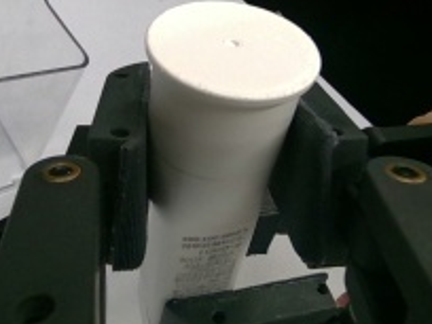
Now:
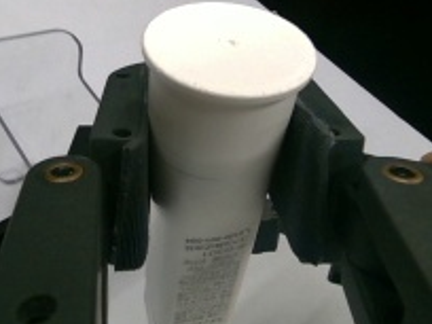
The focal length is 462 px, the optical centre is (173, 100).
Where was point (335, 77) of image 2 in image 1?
hidden
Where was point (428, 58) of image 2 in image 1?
[376, 61]
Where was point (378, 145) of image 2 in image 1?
hidden
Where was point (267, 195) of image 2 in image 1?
on the gripper
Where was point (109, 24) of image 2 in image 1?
out of view
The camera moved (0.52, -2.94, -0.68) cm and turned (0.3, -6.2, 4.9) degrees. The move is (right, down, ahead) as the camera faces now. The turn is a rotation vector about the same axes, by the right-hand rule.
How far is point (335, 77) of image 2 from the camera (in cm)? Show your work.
Match in image 1: hidden, so can't triangulate
Depth ≈ 47.3 cm
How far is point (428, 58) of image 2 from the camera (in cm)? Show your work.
Match in image 1: (376, 61)
Lens distortion: small
Corrected for the turn = (376, 61) rotated by (-0.3, 6.2, -4.9) degrees = (434, 41)
Parallax in y = 41 − 58 = -17 px
Pixels from centre = 41 − 100 = -59 px
Depth = (focal length × move down − pixels from centre × move ahead) ÷ parallax = (462 × (-2.94) − (-59) × (-0.68)) ÷ (-17) = (-1358.28 − 40.12) ÷ (-17) = -1398.4 ÷ (-17) = 82.3 cm
